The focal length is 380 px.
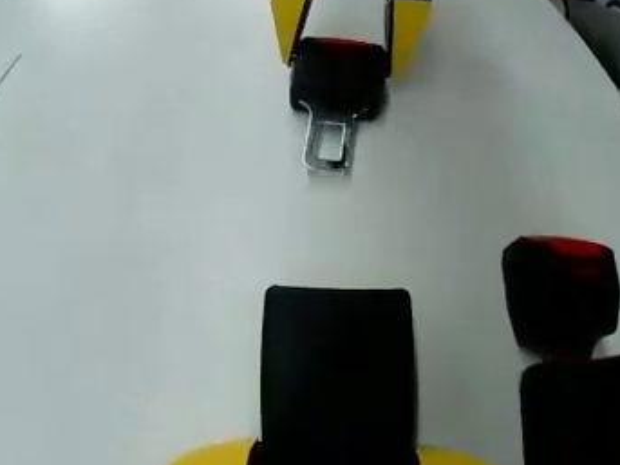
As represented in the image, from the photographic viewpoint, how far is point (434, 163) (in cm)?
18.8

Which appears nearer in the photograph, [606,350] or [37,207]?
[606,350]

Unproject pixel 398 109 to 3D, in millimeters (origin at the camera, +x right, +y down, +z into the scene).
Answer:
(50, -71, 207)

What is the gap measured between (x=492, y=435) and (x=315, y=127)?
16.7 centimetres

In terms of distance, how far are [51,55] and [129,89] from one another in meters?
0.13

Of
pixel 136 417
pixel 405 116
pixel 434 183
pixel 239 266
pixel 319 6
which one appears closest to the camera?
pixel 136 417

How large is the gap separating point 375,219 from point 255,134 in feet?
0.26

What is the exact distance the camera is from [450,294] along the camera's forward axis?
15.4cm

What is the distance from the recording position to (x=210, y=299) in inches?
6.02

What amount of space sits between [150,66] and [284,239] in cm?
16.8

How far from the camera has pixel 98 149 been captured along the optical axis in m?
0.20

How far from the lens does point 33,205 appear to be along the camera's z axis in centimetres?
17.8

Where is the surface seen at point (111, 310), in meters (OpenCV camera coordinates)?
(-0.088, 0.033, 0.150)

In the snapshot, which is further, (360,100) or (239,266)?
(360,100)

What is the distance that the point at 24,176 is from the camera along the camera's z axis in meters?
0.19

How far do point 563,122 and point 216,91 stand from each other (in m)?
0.23

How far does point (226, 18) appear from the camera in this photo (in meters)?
0.26

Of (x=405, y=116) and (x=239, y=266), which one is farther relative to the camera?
(x=405, y=116)

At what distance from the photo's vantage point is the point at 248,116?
0.20 m

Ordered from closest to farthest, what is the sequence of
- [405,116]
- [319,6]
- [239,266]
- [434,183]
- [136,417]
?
[136,417] < [239,266] < [434,183] < [405,116] < [319,6]

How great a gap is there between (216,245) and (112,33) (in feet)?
0.78

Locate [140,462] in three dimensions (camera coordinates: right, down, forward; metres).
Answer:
(-0.068, 0.088, 0.120)

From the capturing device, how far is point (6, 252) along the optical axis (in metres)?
0.16
